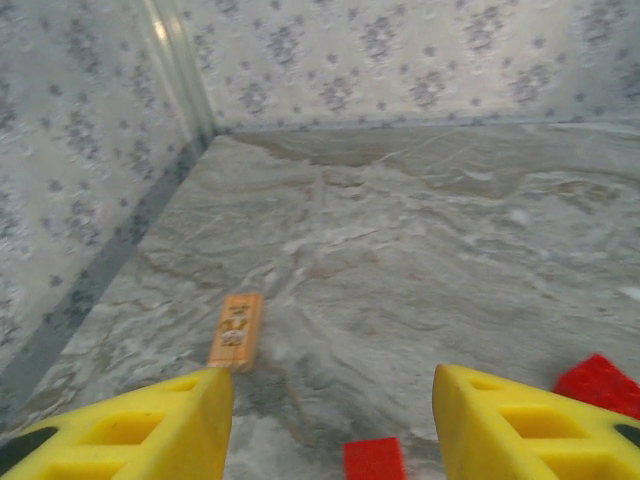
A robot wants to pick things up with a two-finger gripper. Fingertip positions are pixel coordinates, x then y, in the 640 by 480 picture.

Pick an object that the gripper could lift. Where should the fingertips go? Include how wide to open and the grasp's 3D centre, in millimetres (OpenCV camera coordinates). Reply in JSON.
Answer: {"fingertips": [[209, 335], [273, 332]], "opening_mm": 50, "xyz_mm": [-63, 70, 296]}

